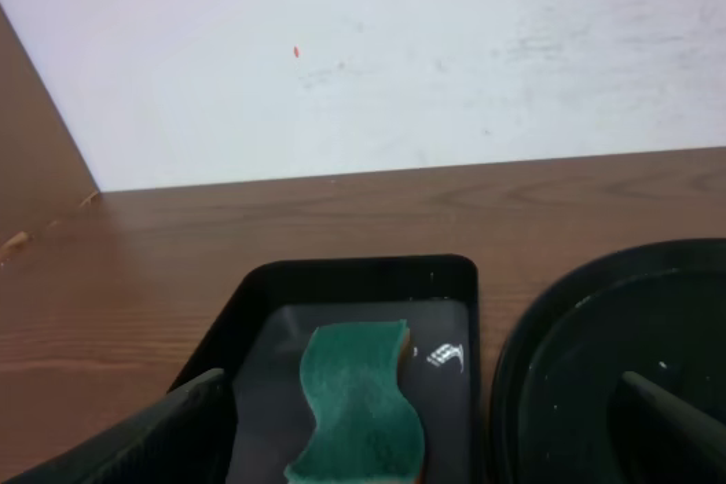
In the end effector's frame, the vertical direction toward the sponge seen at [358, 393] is down.
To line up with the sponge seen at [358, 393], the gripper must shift left.
